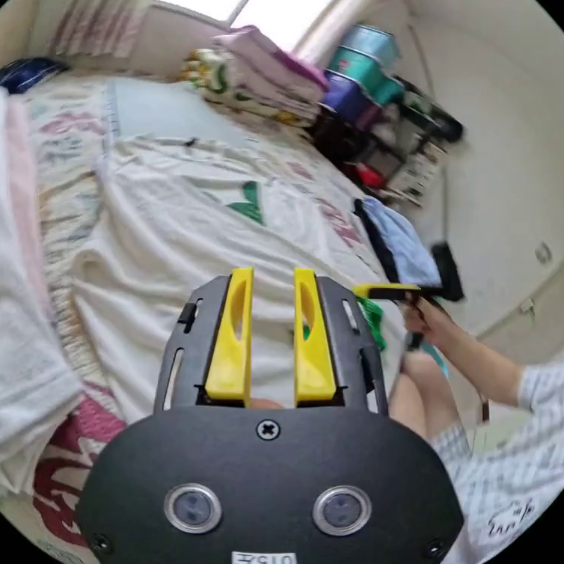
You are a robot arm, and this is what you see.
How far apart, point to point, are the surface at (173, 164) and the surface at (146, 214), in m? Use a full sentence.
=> The vector from the surface at (173, 164) to the surface at (146, 214) has a length of 0.188 m.
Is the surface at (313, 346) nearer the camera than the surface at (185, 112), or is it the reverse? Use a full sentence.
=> Comparing the surface at (313, 346) and the surface at (185, 112), the smaller distance from the camera belongs to the surface at (313, 346).
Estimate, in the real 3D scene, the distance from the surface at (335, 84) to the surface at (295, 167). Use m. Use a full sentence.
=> The vector from the surface at (335, 84) to the surface at (295, 167) has a length of 1.570 m.
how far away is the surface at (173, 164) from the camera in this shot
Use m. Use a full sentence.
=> As far as I can tell, the surface at (173, 164) is 0.386 m from the camera.
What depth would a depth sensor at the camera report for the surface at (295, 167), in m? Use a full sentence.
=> From the lens, the surface at (295, 167) is about 0.880 m away.
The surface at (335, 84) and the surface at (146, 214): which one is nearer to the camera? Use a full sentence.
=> Measured from the camera, the closer of the surface at (335, 84) and the surface at (146, 214) is the surface at (146, 214).
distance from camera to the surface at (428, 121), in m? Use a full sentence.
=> In camera coordinates, the surface at (428, 121) has a depth of 1.423 m.
